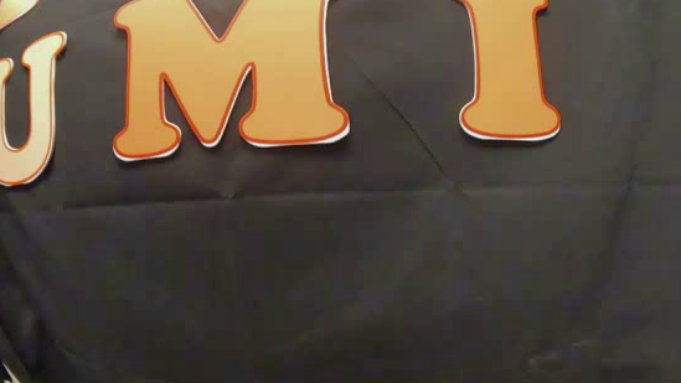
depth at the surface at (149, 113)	61.0 centimeters
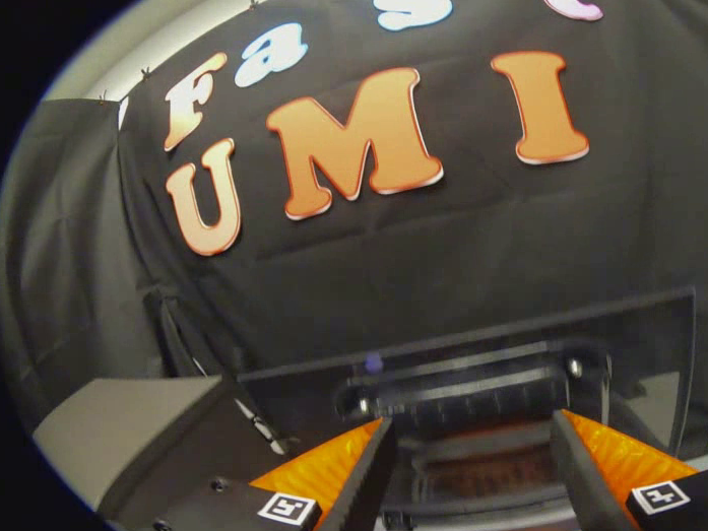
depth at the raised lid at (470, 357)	20.5 centimeters
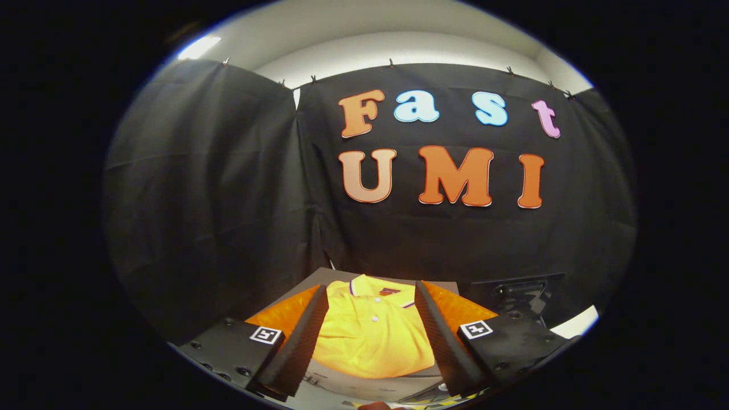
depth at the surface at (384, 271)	115.8 centimeters
